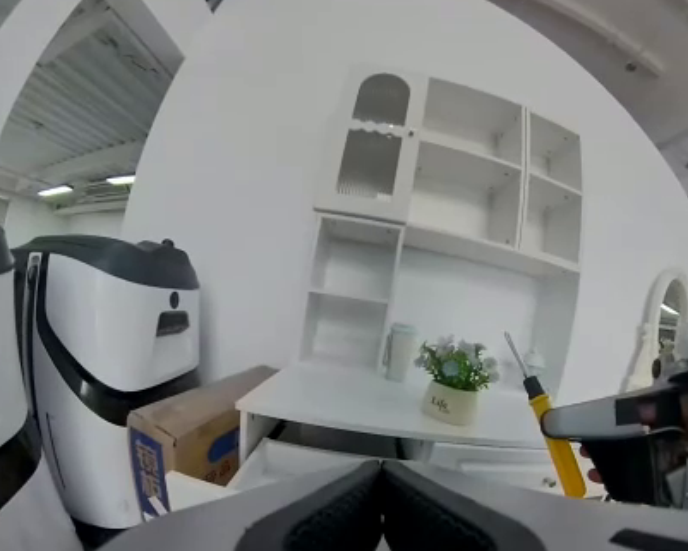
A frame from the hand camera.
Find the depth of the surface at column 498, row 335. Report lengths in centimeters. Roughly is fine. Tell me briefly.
97 centimetres, roughly.
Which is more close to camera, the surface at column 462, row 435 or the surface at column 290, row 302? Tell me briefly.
Should be the surface at column 462, row 435.
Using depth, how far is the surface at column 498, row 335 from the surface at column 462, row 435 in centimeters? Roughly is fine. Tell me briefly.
72 centimetres or so.
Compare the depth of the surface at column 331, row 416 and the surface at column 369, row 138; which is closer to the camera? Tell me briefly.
The surface at column 331, row 416 is closest.
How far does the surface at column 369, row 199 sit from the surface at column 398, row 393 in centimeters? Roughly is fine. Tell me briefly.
That's roughly 60 centimetres.
